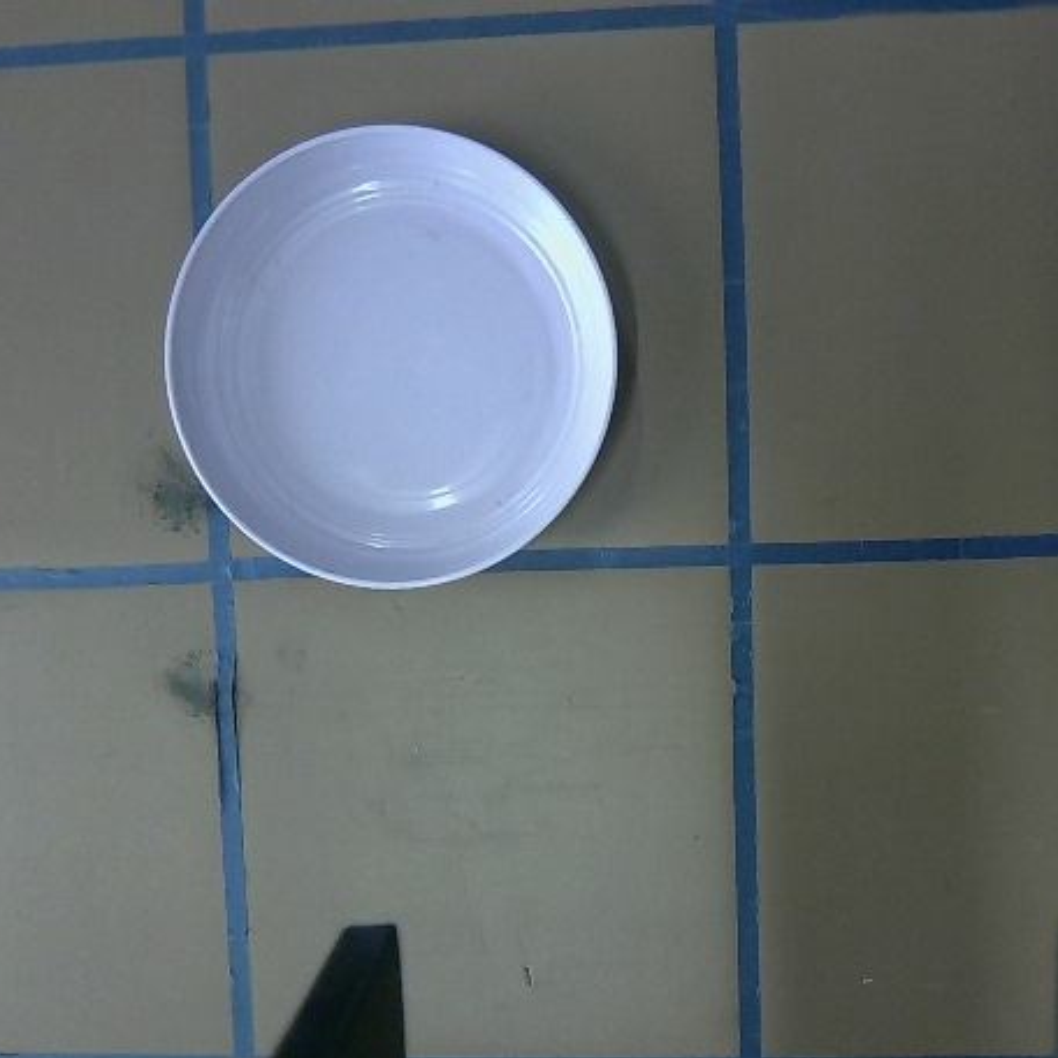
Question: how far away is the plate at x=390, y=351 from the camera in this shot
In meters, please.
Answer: Somewhere near 0.486 meters.

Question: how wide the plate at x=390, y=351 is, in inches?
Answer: Maybe 7.8 inches.

